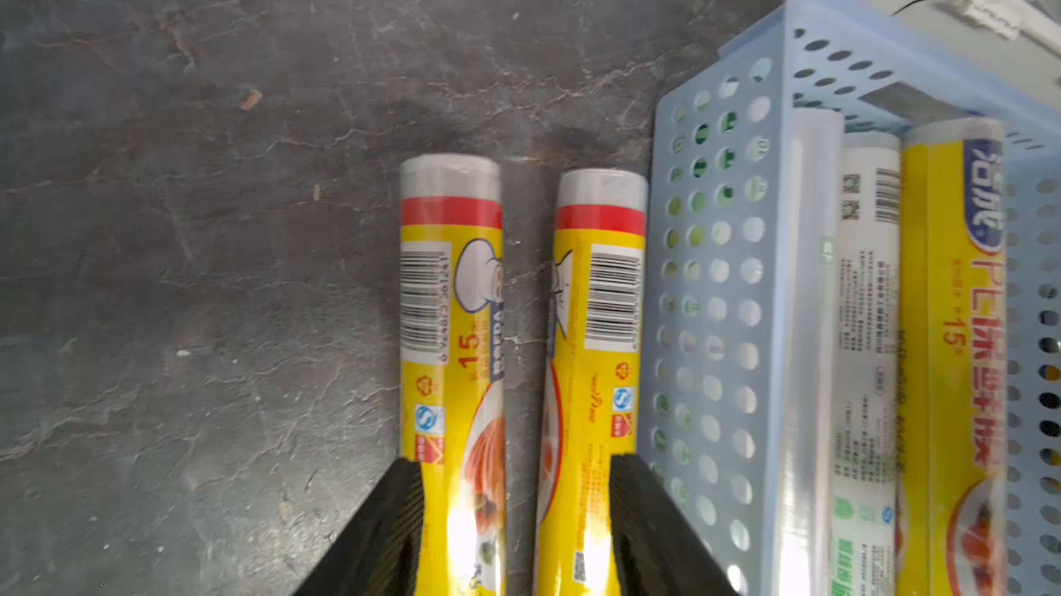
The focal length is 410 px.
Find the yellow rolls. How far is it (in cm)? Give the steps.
Location: (464, 379)
Endpoints: (401, 392), (503, 390)
Size in the image = sqrt((503 - 401)**2 + (392 - 390)**2) = 102 px
Actual size ~ 3.7 cm
Distance = focal length * actual size / size in the image = 410 * 3.7 / 102 = 14.9 cm
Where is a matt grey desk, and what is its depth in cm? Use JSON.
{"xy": [169, 249], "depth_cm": 14.7}
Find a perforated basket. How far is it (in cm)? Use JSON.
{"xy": [716, 301], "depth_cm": 16.6}
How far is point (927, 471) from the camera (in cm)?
20.5
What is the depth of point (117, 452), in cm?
13.9
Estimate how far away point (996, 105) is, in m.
0.208
